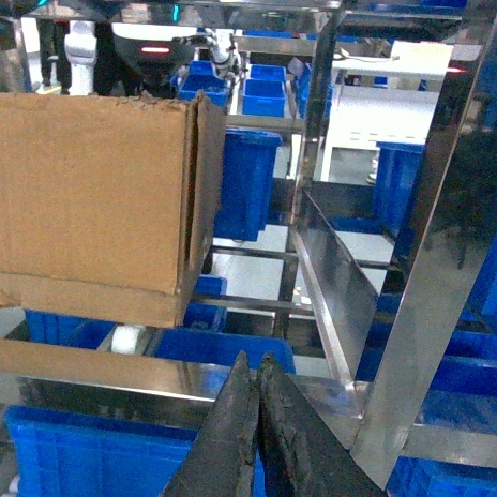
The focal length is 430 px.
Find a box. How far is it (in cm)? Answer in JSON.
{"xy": [3, 204], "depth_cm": 35.9}
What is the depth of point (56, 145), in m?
0.338
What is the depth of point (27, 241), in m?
0.368
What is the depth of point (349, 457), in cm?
6.9
